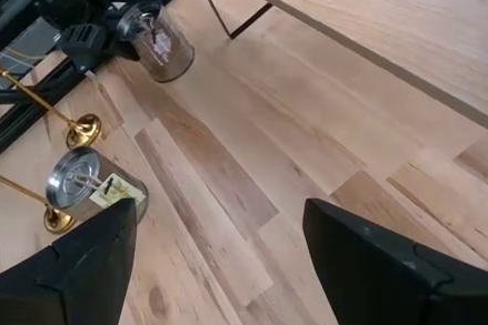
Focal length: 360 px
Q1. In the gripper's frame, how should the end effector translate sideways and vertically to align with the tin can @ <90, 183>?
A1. 11.6 cm to the left, 10.6 cm down

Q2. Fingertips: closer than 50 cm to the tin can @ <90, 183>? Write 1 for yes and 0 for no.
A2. 1

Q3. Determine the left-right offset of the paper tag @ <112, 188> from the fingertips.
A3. 9.3 cm to the left

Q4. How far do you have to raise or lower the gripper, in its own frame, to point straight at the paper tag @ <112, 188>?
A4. 11.1 cm down

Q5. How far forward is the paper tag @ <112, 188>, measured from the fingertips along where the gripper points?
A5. 23.7 cm

